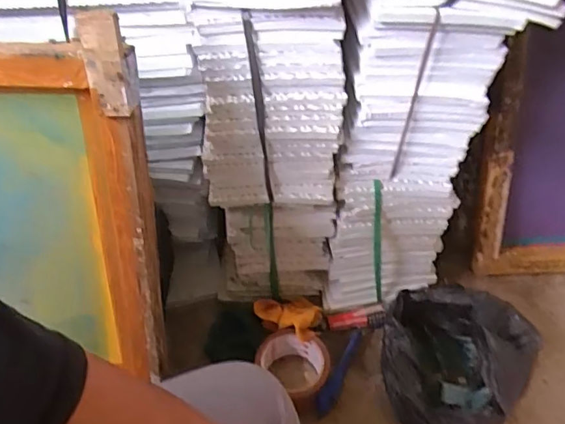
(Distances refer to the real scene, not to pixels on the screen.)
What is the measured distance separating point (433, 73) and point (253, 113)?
0.21 meters

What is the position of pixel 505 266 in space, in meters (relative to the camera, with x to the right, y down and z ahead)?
(0.356, 0.084, 0.804)

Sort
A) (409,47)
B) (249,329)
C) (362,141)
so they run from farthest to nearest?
1. (249,329)
2. (362,141)
3. (409,47)

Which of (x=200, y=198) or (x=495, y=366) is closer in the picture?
(x=495, y=366)

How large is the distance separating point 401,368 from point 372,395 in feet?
0.33

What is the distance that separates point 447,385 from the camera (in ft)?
2.06

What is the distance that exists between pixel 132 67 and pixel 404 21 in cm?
26.8

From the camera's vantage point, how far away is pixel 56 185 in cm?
54.0

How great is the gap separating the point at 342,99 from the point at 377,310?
33.8cm

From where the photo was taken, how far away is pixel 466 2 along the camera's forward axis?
1.559 feet

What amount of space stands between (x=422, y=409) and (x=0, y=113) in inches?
21.40

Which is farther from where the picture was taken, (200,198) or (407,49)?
(200,198)

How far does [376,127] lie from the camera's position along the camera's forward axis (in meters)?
0.59

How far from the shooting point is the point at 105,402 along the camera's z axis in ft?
1.22

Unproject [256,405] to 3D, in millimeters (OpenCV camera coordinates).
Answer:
(-24, 187, 515)

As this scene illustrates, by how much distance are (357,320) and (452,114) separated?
32.9 centimetres

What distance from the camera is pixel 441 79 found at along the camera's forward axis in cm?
55.9

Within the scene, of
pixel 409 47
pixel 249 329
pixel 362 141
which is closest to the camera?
pixel 409 47

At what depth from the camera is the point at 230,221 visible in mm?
681

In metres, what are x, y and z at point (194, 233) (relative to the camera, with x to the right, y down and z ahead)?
(-0.131, 0.031, 0.786)

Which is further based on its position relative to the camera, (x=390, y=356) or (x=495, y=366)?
(x=390, y=356)

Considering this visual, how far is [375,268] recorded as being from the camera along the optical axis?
2.433ft

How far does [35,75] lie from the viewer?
0.44 meters
